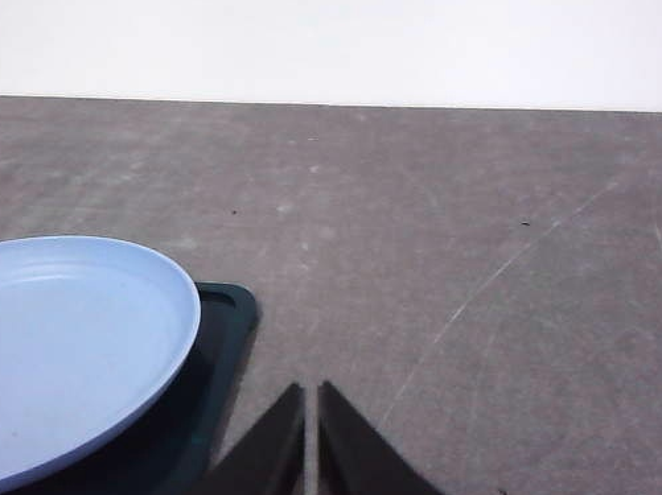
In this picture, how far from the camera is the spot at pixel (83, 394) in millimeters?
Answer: Roughly 289 mm
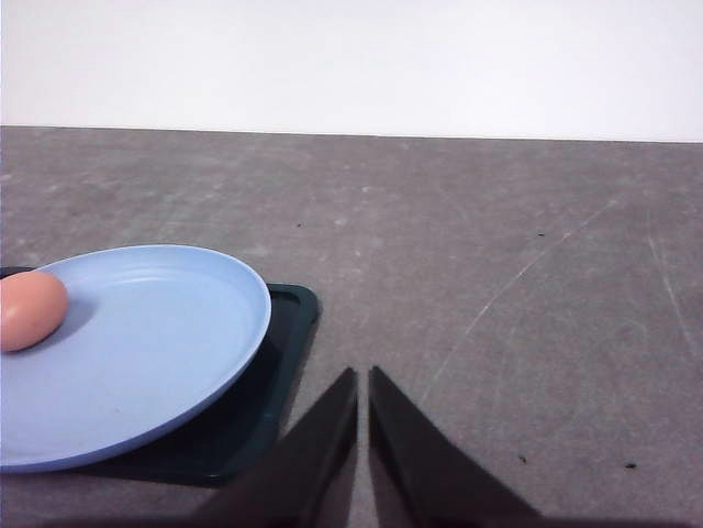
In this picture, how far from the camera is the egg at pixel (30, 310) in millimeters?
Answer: Roughly 303 mm
